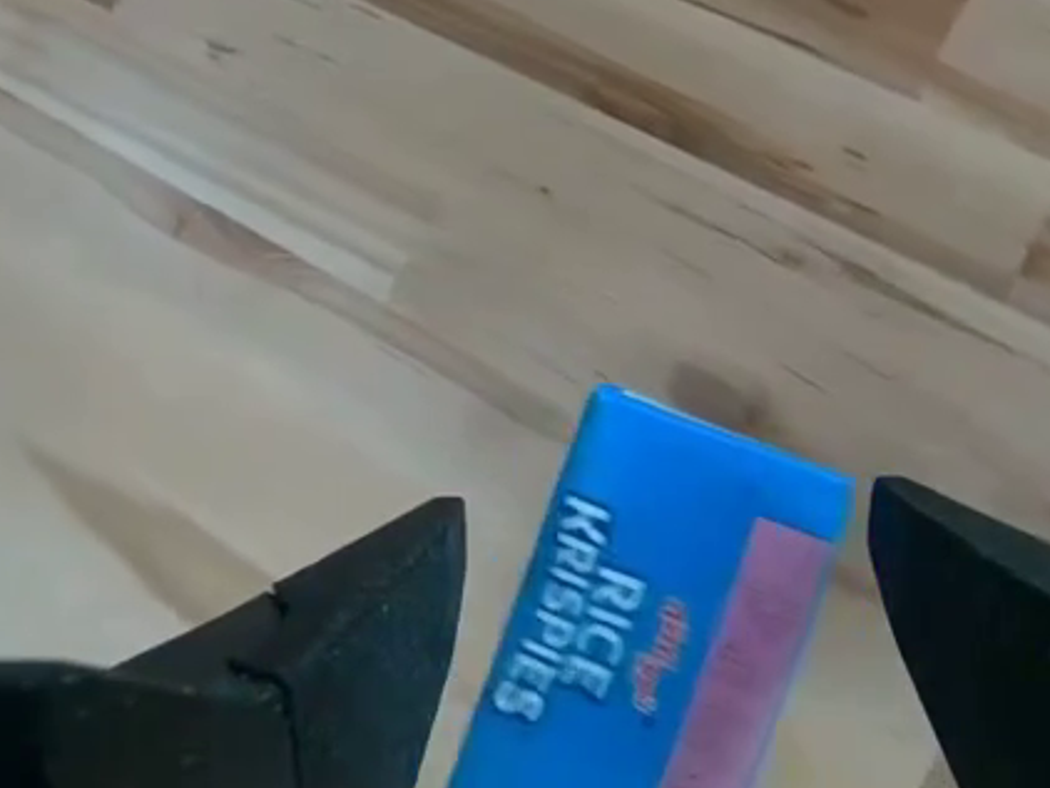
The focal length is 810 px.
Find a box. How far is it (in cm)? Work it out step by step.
Location: (680, 570)
Opposite edges: (519, 598), (785, 694)
Size in pixels = √((785 - 519)² + (694 - 598)²) = 283 px
Physical size ≈ 4.0 cm
Distance = focal length · physical size / size in pixels = 810 · 4.0 / 283 = 11.4 cm
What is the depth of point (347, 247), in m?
0.267
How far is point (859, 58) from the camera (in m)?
0.244
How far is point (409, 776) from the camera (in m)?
0.084
